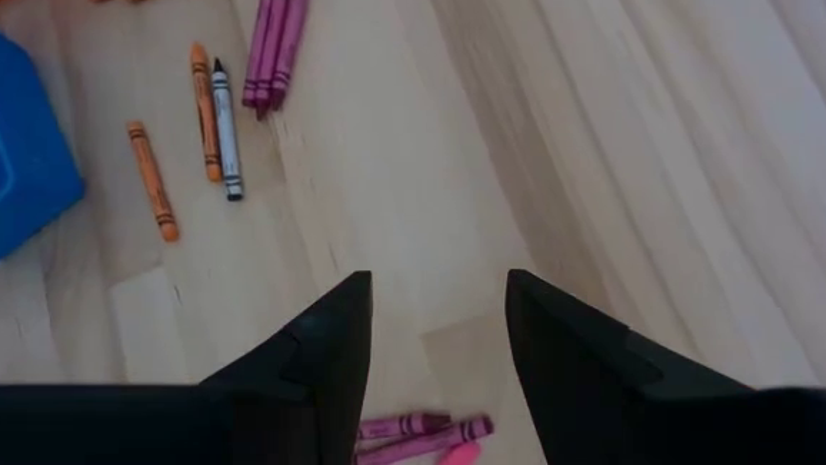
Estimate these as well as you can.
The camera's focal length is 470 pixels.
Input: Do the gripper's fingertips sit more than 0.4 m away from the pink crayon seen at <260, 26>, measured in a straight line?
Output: No.
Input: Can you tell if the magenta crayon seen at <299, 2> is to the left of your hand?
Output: Yes.
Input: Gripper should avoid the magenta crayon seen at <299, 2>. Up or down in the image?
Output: down
